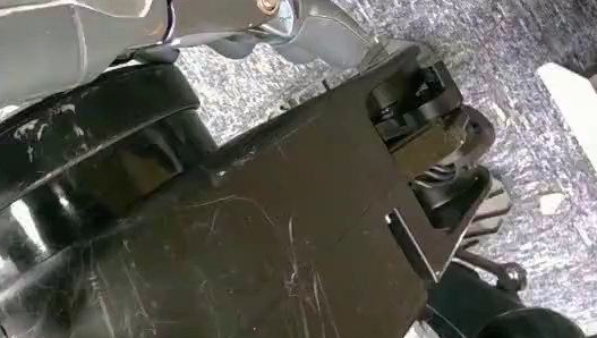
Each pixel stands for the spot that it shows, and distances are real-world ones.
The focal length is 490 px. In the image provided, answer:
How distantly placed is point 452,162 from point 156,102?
0.458 ft

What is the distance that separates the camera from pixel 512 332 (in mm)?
285

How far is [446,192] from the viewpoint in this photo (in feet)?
0.795

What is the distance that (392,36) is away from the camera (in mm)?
513

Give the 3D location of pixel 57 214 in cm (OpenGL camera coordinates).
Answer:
(-7.0, -1.3, -13.4)

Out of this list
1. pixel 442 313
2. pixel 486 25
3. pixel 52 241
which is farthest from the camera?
pixel 486 25

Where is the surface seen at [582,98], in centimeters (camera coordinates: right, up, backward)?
(22.8, 5.7, -42.2)

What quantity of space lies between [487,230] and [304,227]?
42.5 centimetres

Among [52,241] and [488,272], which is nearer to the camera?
[52,241]

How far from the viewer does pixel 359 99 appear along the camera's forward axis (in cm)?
20.3

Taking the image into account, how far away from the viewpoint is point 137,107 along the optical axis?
15.1 cm

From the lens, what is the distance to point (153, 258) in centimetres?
13.8

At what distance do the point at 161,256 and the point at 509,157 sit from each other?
0.463m

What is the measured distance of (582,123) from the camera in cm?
45.8

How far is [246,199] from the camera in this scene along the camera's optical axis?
0.158m

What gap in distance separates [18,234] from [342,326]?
0.352ft

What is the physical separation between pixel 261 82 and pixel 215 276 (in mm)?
451

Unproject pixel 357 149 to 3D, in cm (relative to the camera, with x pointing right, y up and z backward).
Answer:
(2.2, 0.8, -19.4)

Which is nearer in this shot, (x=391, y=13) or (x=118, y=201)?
(x=118, y=201)

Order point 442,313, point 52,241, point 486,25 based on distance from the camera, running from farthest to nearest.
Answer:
point 486,25 > point 442,313 > point 52,241

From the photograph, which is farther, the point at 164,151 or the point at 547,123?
the point at 547,123

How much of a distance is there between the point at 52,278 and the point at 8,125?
0.045 meters

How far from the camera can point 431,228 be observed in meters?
0.208
